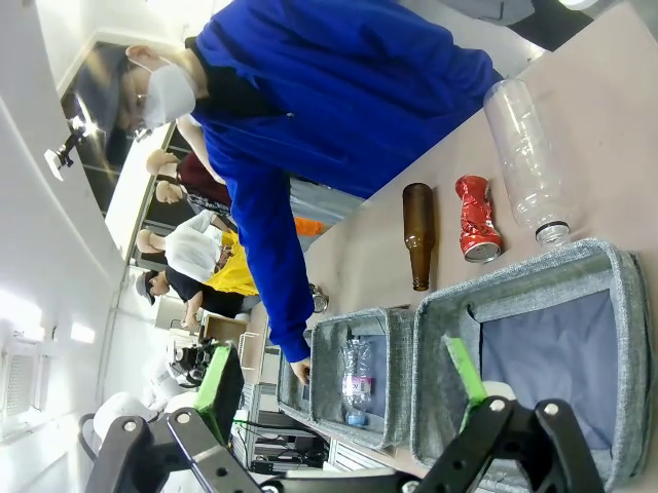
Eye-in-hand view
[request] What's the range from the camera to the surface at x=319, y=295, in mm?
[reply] 1053 millimetres
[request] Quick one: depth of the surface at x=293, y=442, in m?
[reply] 2.419 metres
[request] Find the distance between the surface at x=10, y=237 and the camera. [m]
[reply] 1.881 metres
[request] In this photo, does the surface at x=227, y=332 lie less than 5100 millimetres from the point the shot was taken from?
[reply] yep
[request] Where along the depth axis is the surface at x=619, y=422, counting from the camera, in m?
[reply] 0.200 metres
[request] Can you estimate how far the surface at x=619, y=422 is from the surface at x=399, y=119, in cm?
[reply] 61.5 centimetres
